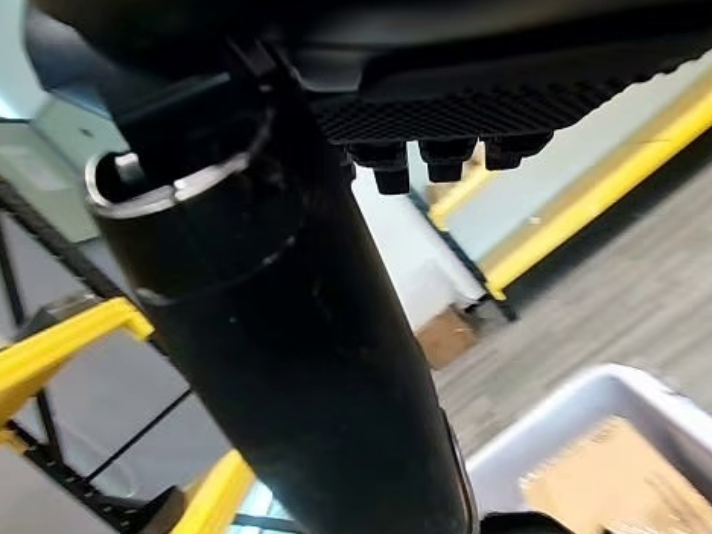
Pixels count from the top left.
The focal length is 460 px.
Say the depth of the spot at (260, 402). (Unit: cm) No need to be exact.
Depth: 7 centimeters.
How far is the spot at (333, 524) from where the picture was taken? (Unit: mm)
Its depth is about 86 millimeters.
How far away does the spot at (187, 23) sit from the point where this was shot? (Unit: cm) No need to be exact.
About 5 centimeters.
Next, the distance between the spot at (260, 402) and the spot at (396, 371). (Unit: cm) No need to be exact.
Just about 2 centimeters.
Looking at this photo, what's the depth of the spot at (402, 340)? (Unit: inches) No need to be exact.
That's 3 inches.
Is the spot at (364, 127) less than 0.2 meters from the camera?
Yes.
